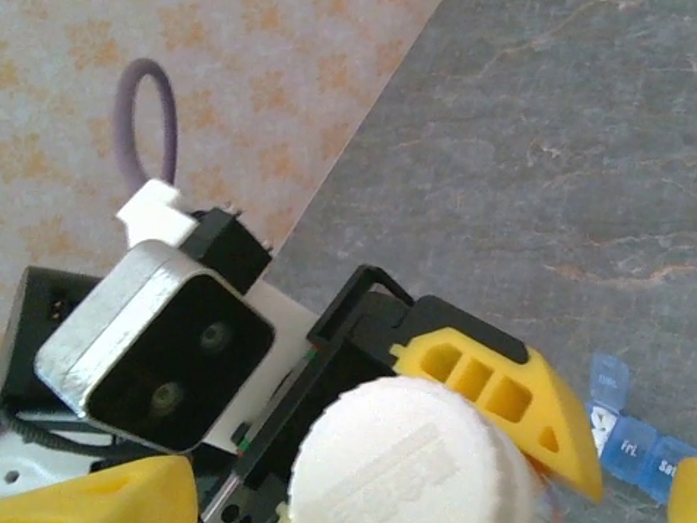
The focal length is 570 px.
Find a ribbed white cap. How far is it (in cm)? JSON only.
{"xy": [413, 495], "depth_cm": 10.2}
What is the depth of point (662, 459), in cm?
37.3
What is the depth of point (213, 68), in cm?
67.6
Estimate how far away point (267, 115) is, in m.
0.741
